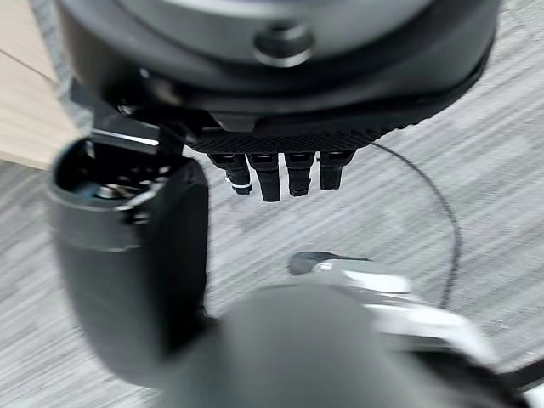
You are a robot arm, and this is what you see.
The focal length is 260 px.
In this image, the depth of the point at (445, 160) is roughly 551 mm.
In this image, the depth of the point at (524, 305) is roughly 507 mm.
In this image, the depth of the point at (391, 205) is roughly 562 mm.
In this image, the depth of the point at (403, 382) is roughly 71 mm.
In this image, the depth of the point at (518, 308) is roughly 509 mm.
In this image, the depth of the point at (459, 207) is roughly 541 mm.
The point at (365, 222) appears at a camera distance of 568 mm.
